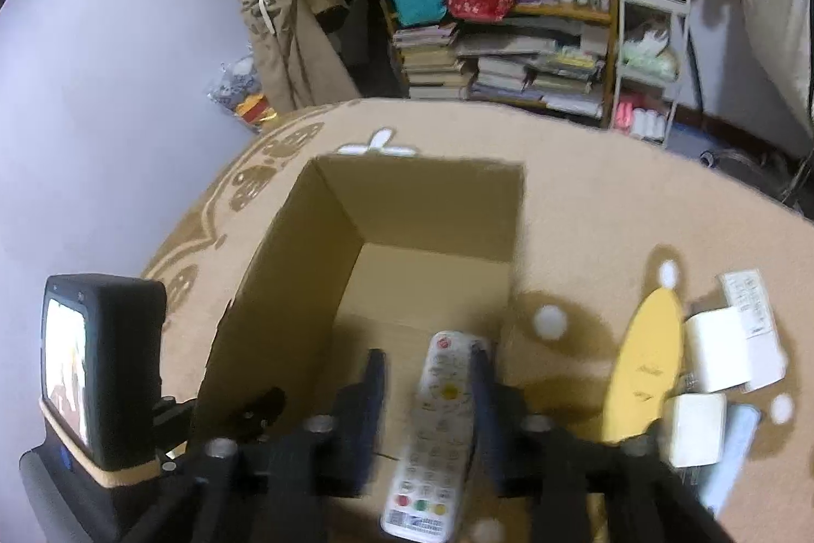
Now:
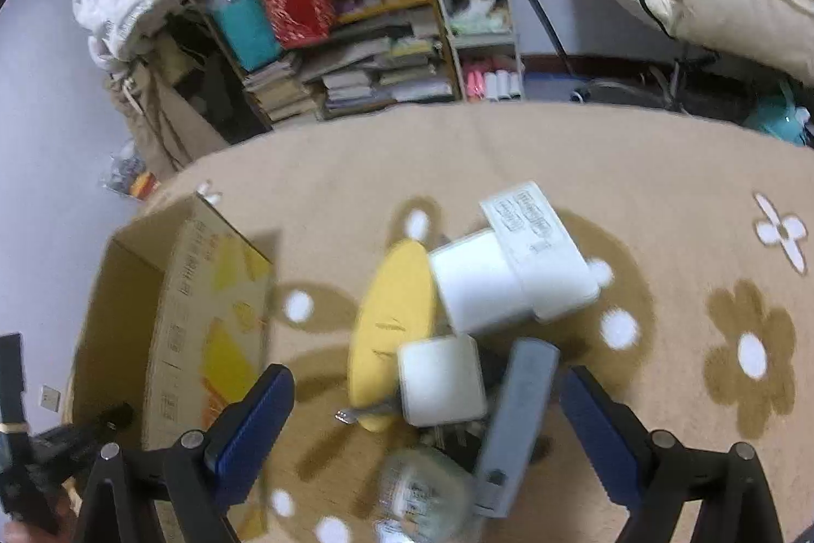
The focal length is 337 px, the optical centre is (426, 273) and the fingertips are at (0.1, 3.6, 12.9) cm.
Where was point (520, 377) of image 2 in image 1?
[740, 436]
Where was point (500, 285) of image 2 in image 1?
[739, 356]
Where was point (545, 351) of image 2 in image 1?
[756, 417]
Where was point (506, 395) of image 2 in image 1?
[728, 448]
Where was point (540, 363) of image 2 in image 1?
[749, 427]
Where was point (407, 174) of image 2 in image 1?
[652, 215]
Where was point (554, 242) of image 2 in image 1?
[766, 329]
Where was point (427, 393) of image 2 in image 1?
[692, 440]
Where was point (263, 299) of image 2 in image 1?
[504, 302]
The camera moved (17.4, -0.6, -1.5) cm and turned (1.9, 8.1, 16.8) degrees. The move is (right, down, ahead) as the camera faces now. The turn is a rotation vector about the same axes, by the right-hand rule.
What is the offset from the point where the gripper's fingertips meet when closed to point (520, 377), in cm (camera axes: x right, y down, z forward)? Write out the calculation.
In image 1: (740, 436)
Lens distortion: too large to triangulate
Depth by eye ≈ 18.4 cm
Right of the camera ≈ 5.5 cm
Down from the camera ≈ 6.0 cm
From the fingertips = (right, down, depth) - fingertips = (5.5, 6.0, 18.4) - (0.1, 3.6, 12.9) = (5.4, 2.4, 5.5) cm
Is that point where the fingertips would close? no
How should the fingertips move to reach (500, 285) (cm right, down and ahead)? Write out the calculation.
In image 1: (739, 356)
Lens distortion: too large to triangulate
Depth by eye ≈ 21.2 cm
Right of the camera = (x - centre x) · depth / focal length = (500 - 426) · 21.2 / 337 = 4.7 cm
Down from the camera = (y - centre y) · depth / focal length = (285 - 273) · 21.2 / 337 = 0.8 cm
From the fingertips = (right, down, depth) - fingertips = (4.7, 0.8, 21.2) - (0.1, 3.6, 12.9) = (4.6, -2.8, 8.3) cm
Is that point where the fingertips would close? no
